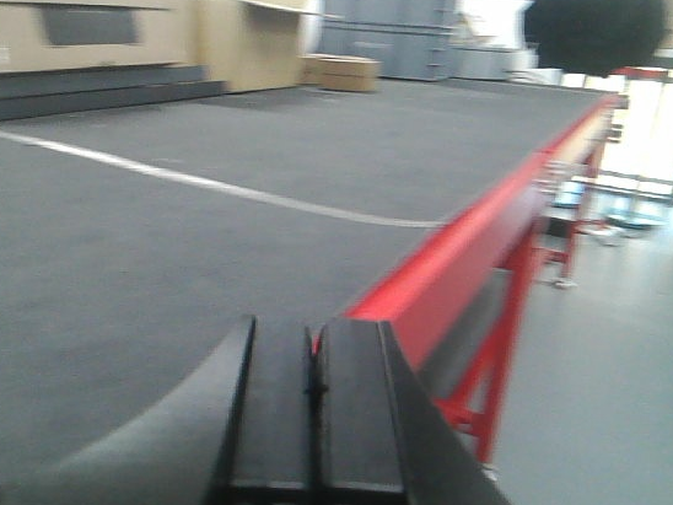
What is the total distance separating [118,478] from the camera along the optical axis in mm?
67

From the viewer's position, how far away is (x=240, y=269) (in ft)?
1.669

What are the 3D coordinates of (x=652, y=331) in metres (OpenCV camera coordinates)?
(1.527, 0.378, 3.074)

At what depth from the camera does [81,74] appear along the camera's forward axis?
3.728 feet

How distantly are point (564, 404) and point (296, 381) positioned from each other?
2.543 m

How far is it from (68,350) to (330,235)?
11.51 inches

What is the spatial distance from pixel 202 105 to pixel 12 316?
101.8 centimetres

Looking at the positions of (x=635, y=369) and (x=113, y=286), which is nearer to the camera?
(x=113, y=286)

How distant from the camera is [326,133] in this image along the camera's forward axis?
3.519ft

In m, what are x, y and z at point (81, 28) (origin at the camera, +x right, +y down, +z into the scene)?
(-0.519, -0.456, 1.202)

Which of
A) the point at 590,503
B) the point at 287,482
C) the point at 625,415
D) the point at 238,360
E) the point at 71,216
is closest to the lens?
the point at 287,482

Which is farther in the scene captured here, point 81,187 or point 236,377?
point 81,187

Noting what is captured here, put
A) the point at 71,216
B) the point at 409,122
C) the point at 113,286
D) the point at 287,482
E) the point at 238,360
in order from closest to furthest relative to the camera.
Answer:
the point at 287,482, the point at 238,360, the point at 113,286, the point at 71,216, the point at 409,122

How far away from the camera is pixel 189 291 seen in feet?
1.517

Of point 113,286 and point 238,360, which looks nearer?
point 238,360

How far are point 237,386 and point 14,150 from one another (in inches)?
34.28

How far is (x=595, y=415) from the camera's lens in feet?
7.786

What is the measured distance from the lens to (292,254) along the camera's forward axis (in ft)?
1.792

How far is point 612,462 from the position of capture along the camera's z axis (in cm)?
212.0

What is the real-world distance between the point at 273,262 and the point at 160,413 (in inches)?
17.40

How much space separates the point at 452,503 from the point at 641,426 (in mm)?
2580

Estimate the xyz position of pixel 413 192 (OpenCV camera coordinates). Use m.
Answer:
(0.097, -0.076, 0.770)

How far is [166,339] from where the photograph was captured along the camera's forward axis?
391 millimetres
